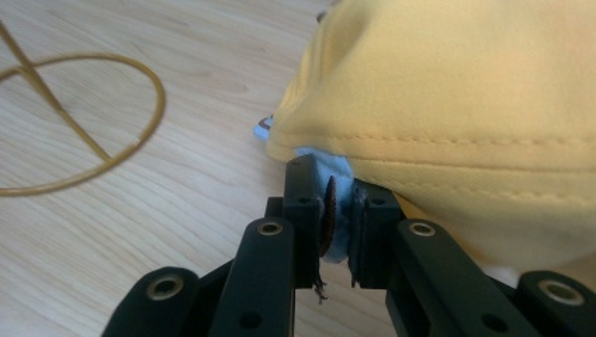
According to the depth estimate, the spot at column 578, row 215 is 74 millimeters from the camera.
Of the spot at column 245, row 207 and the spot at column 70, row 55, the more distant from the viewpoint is the spot at column 70, row 55.
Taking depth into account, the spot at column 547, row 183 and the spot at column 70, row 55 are 374 millimeters apart.
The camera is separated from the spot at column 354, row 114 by 90 millimeters.
